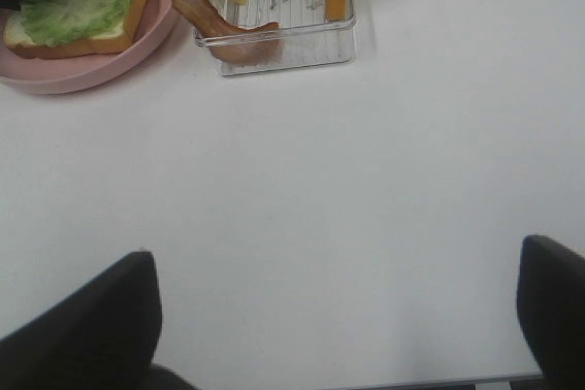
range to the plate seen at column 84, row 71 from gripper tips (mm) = 423
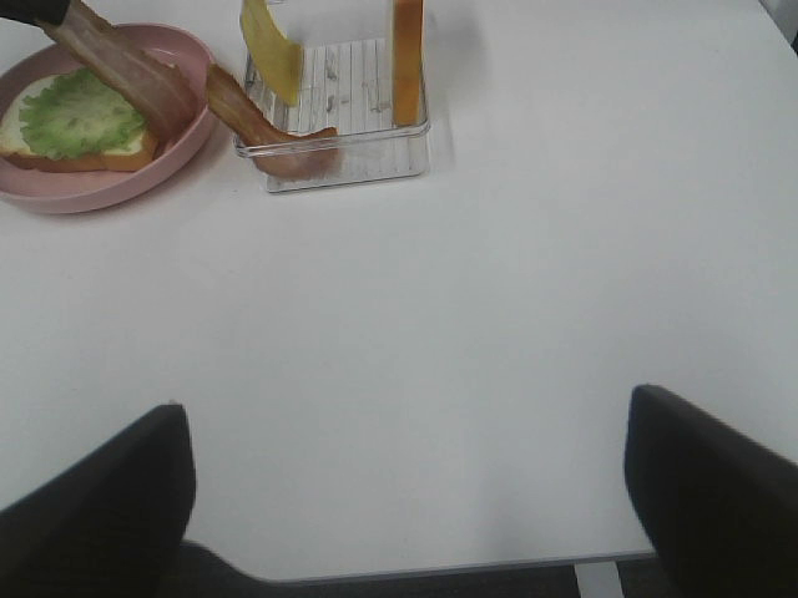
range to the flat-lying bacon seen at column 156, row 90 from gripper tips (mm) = 431
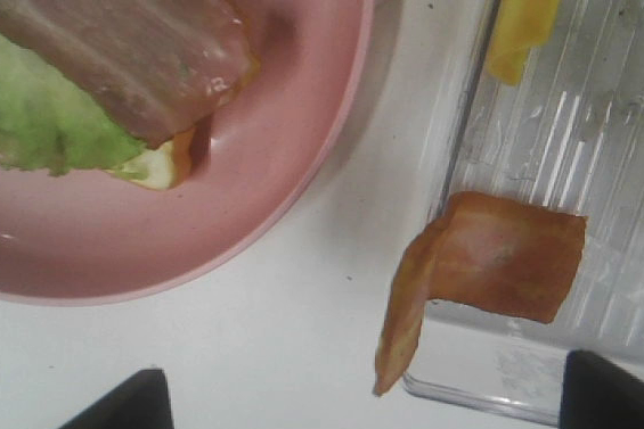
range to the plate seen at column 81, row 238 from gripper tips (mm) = 138
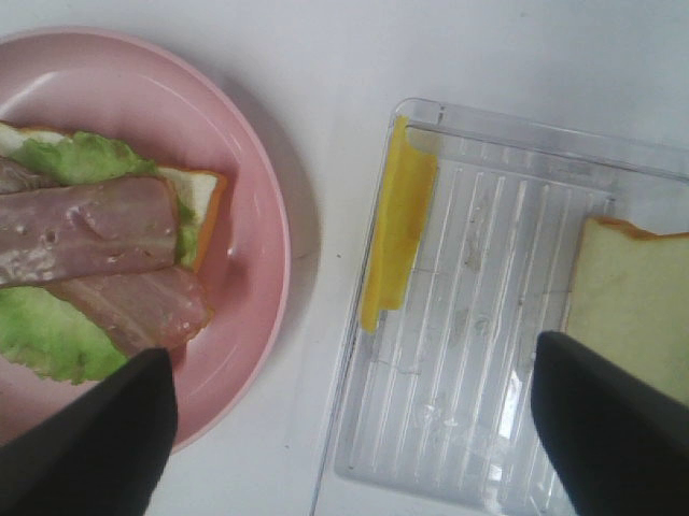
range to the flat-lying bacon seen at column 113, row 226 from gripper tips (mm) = 165
